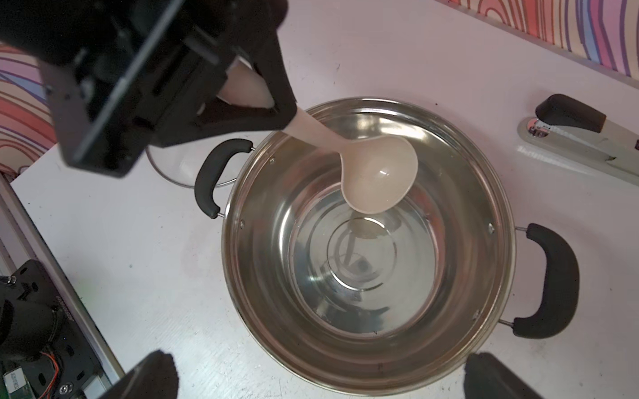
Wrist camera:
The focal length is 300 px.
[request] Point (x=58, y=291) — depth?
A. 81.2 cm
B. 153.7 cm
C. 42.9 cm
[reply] C
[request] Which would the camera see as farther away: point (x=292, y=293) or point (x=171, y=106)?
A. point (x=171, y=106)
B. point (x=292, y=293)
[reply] B
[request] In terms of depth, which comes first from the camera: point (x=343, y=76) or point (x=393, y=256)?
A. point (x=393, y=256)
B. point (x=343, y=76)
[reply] A
